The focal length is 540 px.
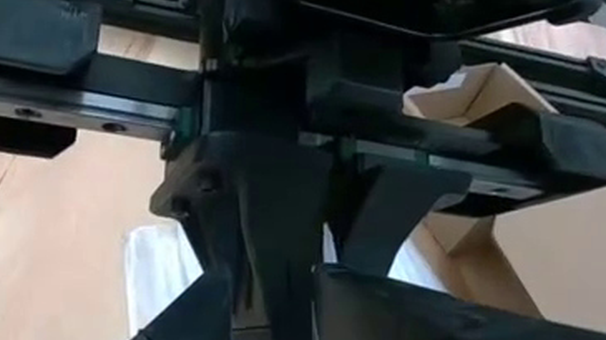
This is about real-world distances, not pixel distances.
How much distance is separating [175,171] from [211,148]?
0.89 inches

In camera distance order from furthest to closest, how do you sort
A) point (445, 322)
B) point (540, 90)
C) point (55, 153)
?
point (540, 90) → point (55, 153) → point (445, 322)

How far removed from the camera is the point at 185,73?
13.5 centimetres

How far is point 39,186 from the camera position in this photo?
297 millimetres

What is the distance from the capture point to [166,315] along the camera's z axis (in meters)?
0.077

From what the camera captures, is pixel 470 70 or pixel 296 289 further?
pixel 470 70

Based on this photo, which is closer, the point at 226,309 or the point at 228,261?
the point at 226,309

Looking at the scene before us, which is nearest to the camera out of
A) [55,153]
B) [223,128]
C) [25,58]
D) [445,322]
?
[445,322]

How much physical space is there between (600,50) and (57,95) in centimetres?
56.9

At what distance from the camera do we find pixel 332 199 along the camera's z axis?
13.8 cm

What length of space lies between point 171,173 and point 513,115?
0.314 feet

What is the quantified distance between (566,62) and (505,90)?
0.129 m

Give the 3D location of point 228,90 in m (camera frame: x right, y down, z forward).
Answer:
(-0.018, -0.018, 0.125)

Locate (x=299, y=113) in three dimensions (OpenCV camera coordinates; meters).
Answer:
(-0.001, -0.014, 0.132)

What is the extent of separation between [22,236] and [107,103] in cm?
19.1

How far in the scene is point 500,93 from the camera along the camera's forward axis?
0.412 meters

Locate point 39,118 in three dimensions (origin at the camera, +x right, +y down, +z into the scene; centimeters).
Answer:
(-6.2, -1.2, 12.0)

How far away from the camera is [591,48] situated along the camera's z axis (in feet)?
1.850

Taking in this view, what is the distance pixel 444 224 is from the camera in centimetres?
33.8

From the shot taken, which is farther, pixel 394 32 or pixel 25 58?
pixel 394 32

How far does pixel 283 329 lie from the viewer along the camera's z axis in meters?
0.120

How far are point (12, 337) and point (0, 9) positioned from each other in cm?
19.6

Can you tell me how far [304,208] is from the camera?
124 millimetres
